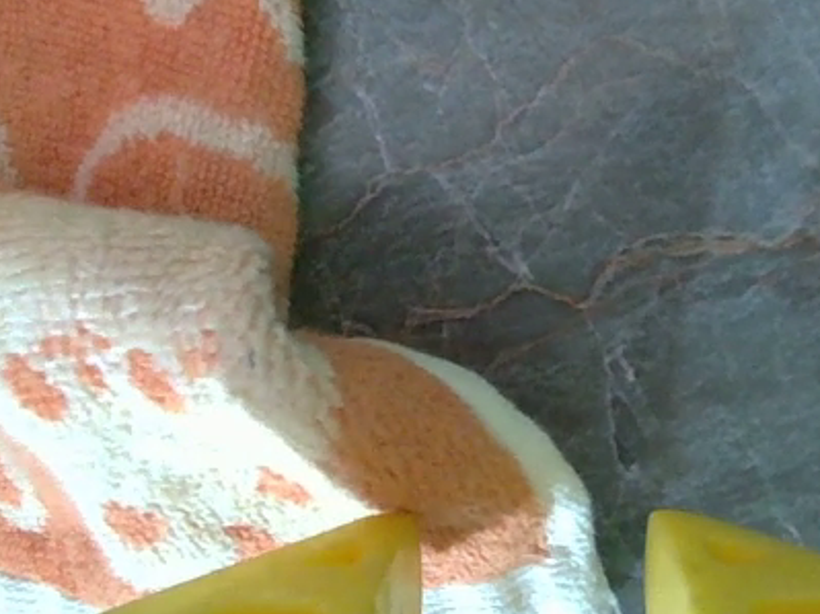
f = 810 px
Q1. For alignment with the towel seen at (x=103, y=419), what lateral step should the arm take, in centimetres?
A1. Around 5.4 cm left.

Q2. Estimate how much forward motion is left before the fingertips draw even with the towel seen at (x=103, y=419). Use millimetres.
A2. Roughly 12 mm ahead of the tips.

